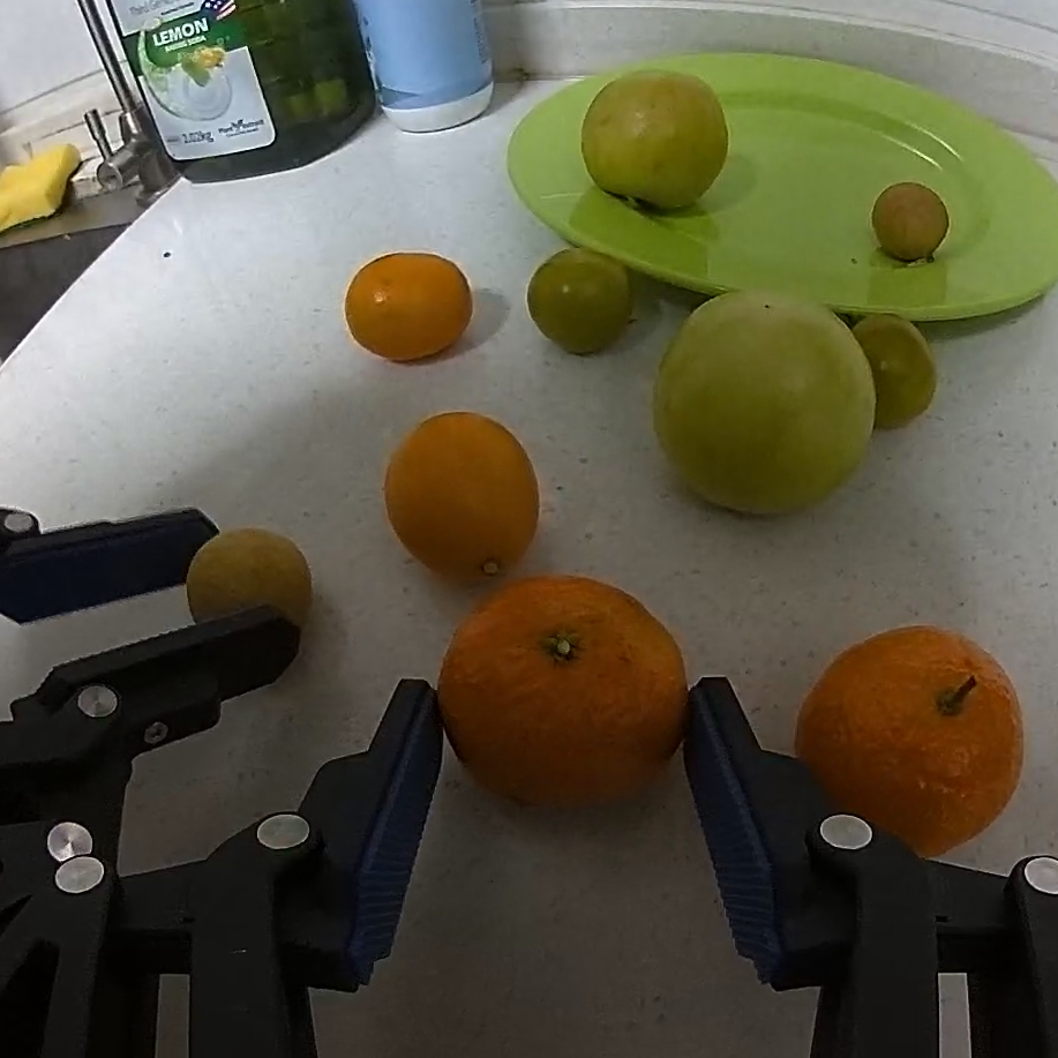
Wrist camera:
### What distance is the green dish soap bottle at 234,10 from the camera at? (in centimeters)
around 23.5 centimeters

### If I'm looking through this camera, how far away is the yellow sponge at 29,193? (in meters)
around 0.379 meters

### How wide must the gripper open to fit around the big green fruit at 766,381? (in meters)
around 0.047 meters

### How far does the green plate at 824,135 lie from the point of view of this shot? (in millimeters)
around 266 millimeters

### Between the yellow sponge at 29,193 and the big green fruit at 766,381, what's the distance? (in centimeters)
around 53.8 centimeters

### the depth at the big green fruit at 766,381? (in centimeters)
around 13.3 centimeters

